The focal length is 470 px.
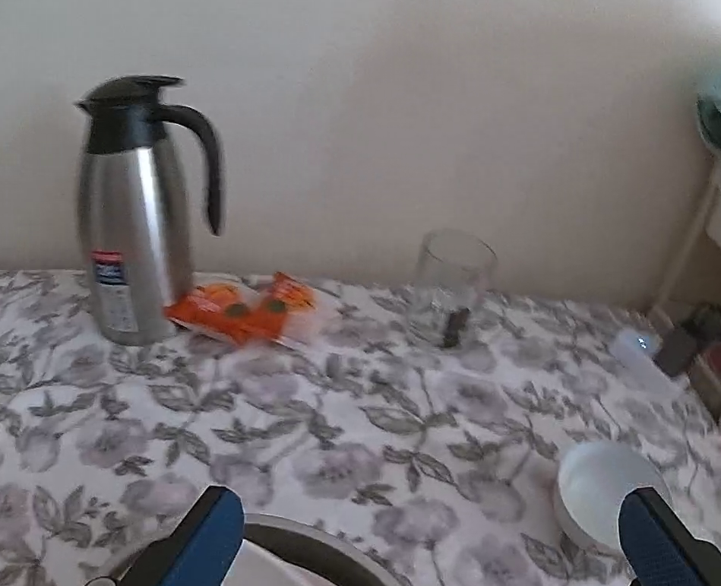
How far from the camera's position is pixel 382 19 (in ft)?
1.558

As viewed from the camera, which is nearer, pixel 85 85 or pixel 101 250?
pixel 101 250

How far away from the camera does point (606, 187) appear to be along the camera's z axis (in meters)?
0.586

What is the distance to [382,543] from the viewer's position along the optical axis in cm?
32.1

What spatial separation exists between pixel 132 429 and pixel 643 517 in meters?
0.416

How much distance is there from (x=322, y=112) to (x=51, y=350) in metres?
0.418

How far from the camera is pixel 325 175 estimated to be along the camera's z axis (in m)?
0.575

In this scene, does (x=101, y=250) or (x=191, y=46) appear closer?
(x=101, y=250)

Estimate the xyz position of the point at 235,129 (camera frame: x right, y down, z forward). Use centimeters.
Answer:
(-15.5, -20.1, 53.5)

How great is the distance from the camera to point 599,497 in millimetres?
344

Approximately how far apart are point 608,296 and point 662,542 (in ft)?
2.282

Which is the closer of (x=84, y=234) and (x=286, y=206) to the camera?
(x=84, y=234)

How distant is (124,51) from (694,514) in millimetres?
828

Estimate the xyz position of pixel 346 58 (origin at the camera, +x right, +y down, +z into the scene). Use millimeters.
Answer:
(-25, -275, 499)

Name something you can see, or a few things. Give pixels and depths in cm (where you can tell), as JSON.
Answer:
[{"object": "steel thermos", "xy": [137, 217], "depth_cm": 41.6}, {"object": "glass cup", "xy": [453, 278]}, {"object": "orange snack packet", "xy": [236, 308], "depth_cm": 48.9}]

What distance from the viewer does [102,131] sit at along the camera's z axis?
0.373 metres

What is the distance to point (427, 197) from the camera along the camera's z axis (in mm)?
595

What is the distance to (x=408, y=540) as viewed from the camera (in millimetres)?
325
